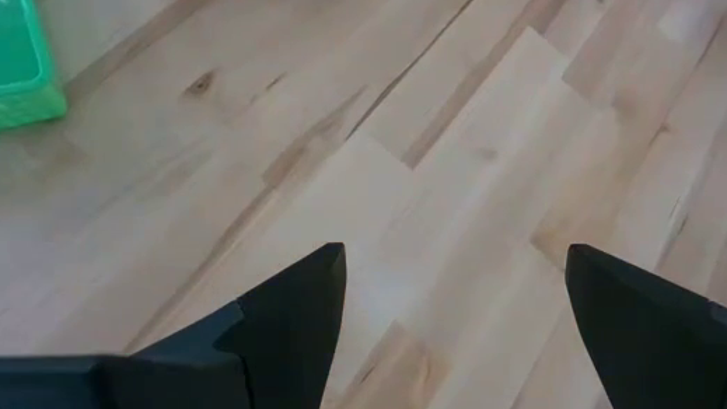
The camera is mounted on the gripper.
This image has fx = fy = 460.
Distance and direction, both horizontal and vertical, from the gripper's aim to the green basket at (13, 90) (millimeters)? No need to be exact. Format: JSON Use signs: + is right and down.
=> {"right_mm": -180, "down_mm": -28}
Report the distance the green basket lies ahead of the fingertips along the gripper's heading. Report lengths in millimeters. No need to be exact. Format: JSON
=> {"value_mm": 93}
